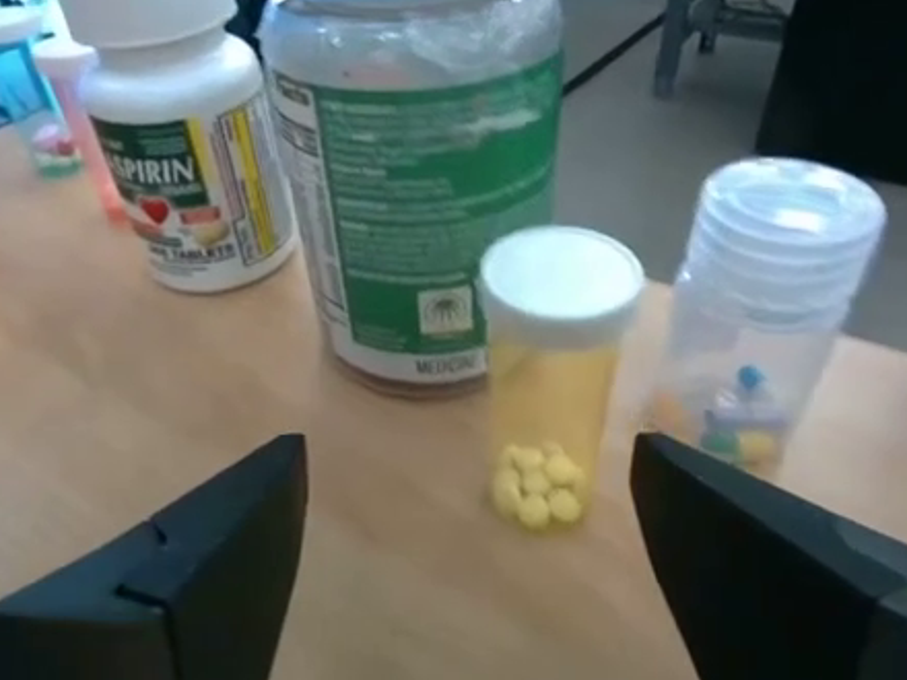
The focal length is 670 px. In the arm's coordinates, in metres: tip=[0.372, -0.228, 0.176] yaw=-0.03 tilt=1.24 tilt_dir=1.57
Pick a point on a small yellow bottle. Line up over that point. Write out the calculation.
Small yellow bottle: pixel (555, 376)
Spot straight below the gripper: (489, 597)
Offset right in the picture ≈ 0.014 m
Offset up in the picture ≈ 0.015 m
Picture right, in the arm's axes = (cos(yaw), sin(yaw)) = (cos(-0.03), sin(-0.03)) = (1.000, -0.030)
Picture up, in the arm's axes = (-sin(yaw), cos(yaw)) = (0.030, 1.000)
Move = offset right × picture right + offset up × picture up = 0.014 × (1.000, -0.030) + 0.015 × (0.030, 1.000) = (0.014, 0.015) m
New position = tip + move = (0.372, -0.228) + (0.014, 0.015) = (0.386, -0.213) m
Distance to move = √(0.014² + 0.015²) = 0.021 m
Lined up to begin with (within 0.02 m)? 0.021 ≥ 0.02, so no
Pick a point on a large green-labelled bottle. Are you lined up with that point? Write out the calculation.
Large green-labelled bottle: pixel (417, 178)
Spot straight below the gripper: (489, 597)
Offset right in the picture ≈ -0.009 m
Offset up in the picture ≈ 0.049 m
Picture right, in the arm's axes = (cos(yaw), sin(yaw)) = (cos(-0.03), sin(-0.03)) = (1.000, -0.030)
Picture up, in the arm's axes = (-sin(yaw), cos(yaw)) = (0.030, 1.000)
Move = offset right × picture right + offset up × picture up = -0.009 × (1.000, -0.030) + 0.049 × (0.030, 1.000) = (-0.008, 0.049) m
New position = tip + move = (0.372, -0.228) + (-0.008, 0.049) = (0.364, -0.179) m
Distance to move = √((-0.008)² + 0.049²) = 0.050 m
Lined up (within 0.02 m)? 0.050 ≥ 0.02, so no
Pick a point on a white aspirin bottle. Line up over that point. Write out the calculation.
White aspirin bottle: pixel (184, 163)
Spot straight below the gripper: (489, 597)
Offset right in the picture ≈ -0.075 m
Offset up in the picture ≈ 0.102 m
Picture right, in the arm's axes = (cos(yaw), sin(yaw)) = (cos(-0.03), sin(-0.03)) = (1.000, -0.030)
Picture up, in the arm's axes = (-sin(yaw), cos(yaw)) = (0.030, 1.000)
Move = offset right × picture right + offset up × picture up = -0.075 × (1.000, -0.030) + 0.102 × (0.030, 1.000) = (-0.072, 0.104) m
New position = tip + move = (0.372, -0.228) + (-0.072, 0.104) = (0.300, -0.124) m
Distance to move = √((-0.072)² + 0.104²) = 0.126 m
Lined up to begin with (within 0.02 m)? 0.126 ≥ 0.02, so no
